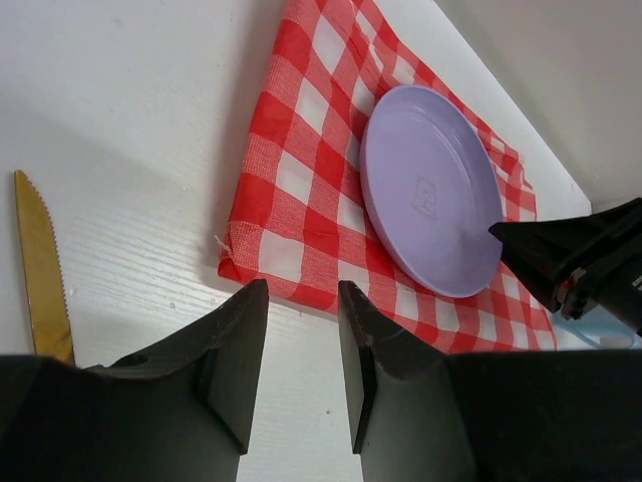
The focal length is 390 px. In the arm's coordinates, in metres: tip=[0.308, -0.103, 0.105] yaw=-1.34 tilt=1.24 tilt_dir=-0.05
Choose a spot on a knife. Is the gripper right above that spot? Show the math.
Knife: at (43, 278)
Going straight down, the gripper lands at: (199, 309)
Offset right in the picture ≈ -0.077 m
Offset up in the picture ≈ 0.009 m
Picture right, in the arm's axes = (cos(yaw), sin(yaw)) = (cos(-1.34), sin(-1.34)) = (0.229, -0.973)
Picture up, in the arm's axes = (-sin(yaw), cos(yaw)) = (0.973, 0.229)
Move = offset right × picture right + offset up × picture up = -0.077 × (0.229, -0.973) + 0.009 × (0.973, 0.229) = (-0.009, 0.077) m
Target = tip + move = (0.308, -0.103) + (-0.009, 0.077) = (0.299, -0.026) m
Distance to move = √((-0.009)² + 0.077²) = 0.078 m
Lined up (within 0.02 m)? 0.078 ≥ 0.02, so no
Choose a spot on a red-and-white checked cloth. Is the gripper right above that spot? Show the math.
Red-and-white checked cloth: at (299, 233)
Going straight down, the gripper lands at: (199, 309)
Offset right in the picture ≈ 0.053 m
Offset up in the picture ≈ 0.050 m
Picture right, in the arm's axes = (cos(yaw), sin(yaw)) = (cos(-1.34), sin(-1.34)) = (0.229, -0.973)
Picture up, in the arm's axes = (-sin(yaw), cos(yaw)) = (0.973, 0.229)
Move = offset right × picture right + offset up × picture up = 0.053 × (0.229, -0.973) + 0.050 × (0.973, 0.229) = (0.061, -0.040) m
Target = tip + move = (0.308, -0.103) + (0.061, -0.040) = (0.369, -0.143) m
Distance to move = √(0.061² + (-0.040)²) = 0.073 m
Lined up (within 0.02 m)? 0.073 ≥ 0.02, so no
